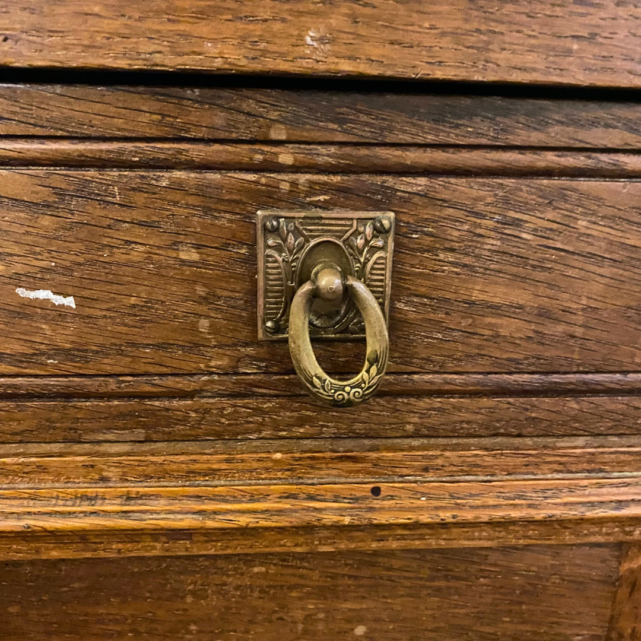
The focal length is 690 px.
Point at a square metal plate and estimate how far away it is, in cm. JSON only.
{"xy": [297, 254], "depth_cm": 21.3}
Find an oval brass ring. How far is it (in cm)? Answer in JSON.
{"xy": [307, 352], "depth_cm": 20.6}
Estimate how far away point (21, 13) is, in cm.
19.2
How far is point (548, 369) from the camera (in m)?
0.233
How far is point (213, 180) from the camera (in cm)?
20.8
